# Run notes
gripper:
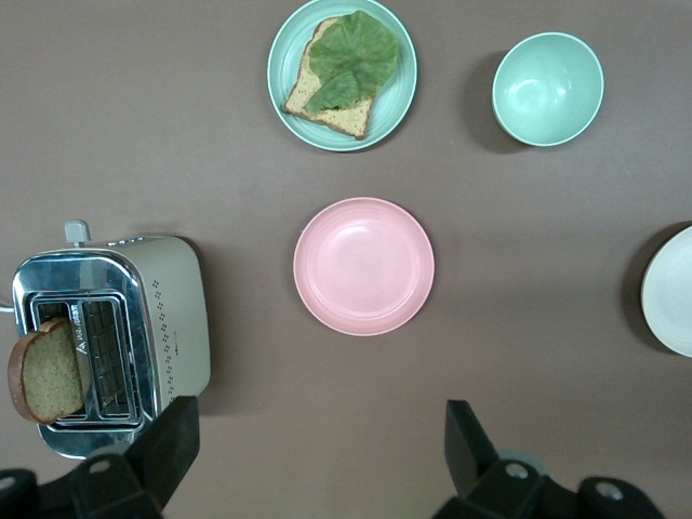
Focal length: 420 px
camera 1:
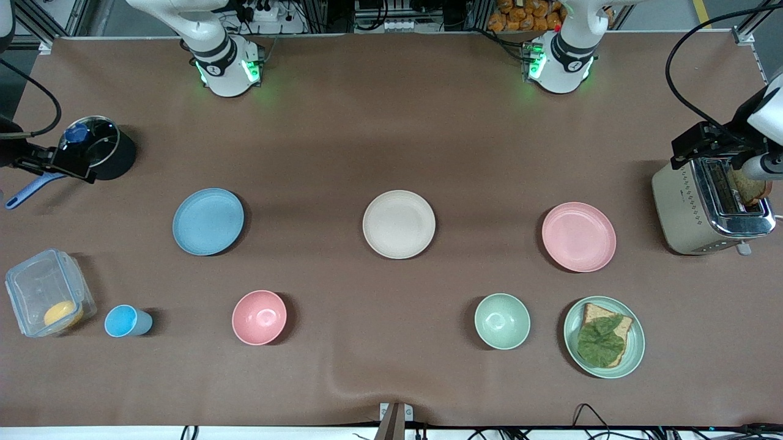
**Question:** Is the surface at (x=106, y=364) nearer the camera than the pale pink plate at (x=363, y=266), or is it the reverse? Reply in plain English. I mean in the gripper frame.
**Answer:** The surface at (x=106, y=364) sits closer.

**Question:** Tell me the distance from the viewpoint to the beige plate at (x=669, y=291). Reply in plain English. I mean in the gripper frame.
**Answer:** Roughly 57.5 centimetres.

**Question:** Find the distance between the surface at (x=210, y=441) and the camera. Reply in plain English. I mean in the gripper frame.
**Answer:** About 67.7 centimetres.

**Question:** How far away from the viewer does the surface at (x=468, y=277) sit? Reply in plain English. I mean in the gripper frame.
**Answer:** Estimated at 61.2 centimetres.

